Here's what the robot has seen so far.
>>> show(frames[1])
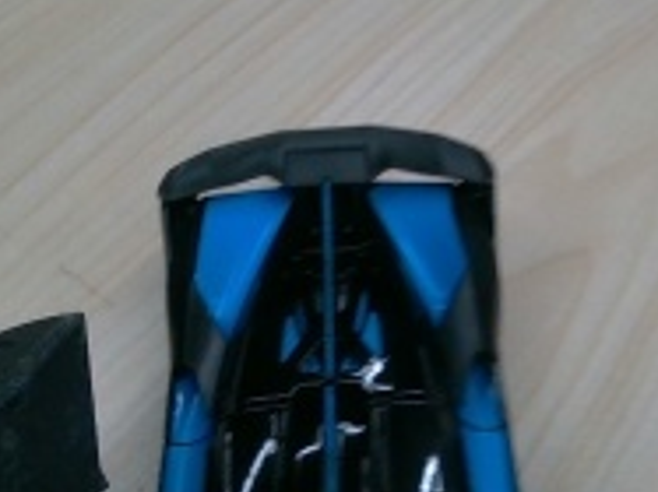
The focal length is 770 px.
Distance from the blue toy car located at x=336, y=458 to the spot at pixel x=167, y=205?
Looks like 2.5 inches.
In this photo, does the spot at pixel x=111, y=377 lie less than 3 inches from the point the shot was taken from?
Nope
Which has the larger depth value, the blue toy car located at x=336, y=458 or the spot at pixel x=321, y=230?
The spot at pixel x=321, y=230 lies farther out.
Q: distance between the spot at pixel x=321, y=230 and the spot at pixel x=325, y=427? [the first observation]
1.5 inches
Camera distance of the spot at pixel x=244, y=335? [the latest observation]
Maybe 5.4 inches.
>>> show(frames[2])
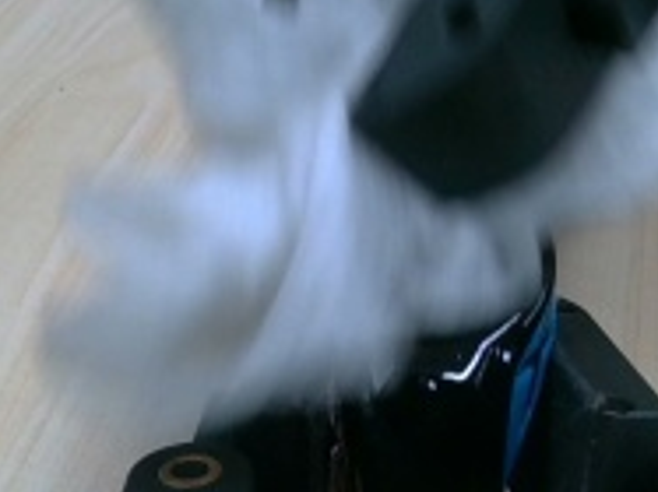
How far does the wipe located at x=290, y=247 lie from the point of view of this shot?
Maybe 2.6 inches.
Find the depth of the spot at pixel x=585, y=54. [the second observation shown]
Estimated at 2.7 inches.
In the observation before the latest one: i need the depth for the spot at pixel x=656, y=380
The depth is 6.3 inches.
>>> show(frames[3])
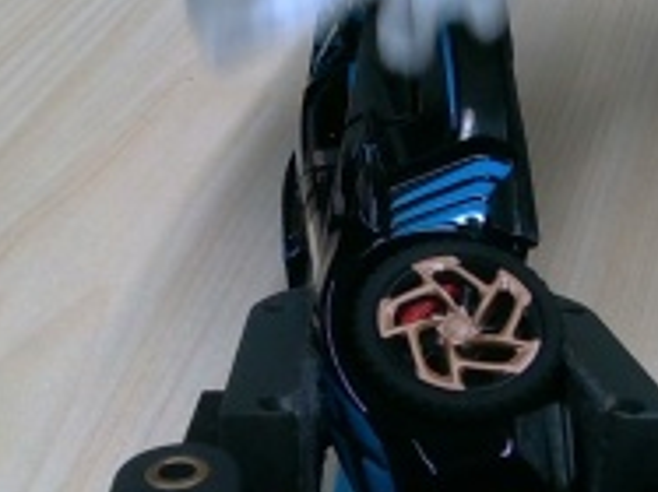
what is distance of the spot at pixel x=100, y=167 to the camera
Somewhere near 7.7 inches.
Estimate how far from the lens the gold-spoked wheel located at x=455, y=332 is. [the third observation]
Around 2.8 inches.
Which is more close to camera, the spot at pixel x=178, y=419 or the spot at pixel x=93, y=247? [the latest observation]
The spot at pixel x=178, y=419.
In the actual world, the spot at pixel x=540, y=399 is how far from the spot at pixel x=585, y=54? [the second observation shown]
About 1.4 inches.
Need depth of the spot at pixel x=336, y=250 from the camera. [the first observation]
It's about 5.7 inches away.
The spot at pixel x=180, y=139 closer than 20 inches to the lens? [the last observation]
Yep
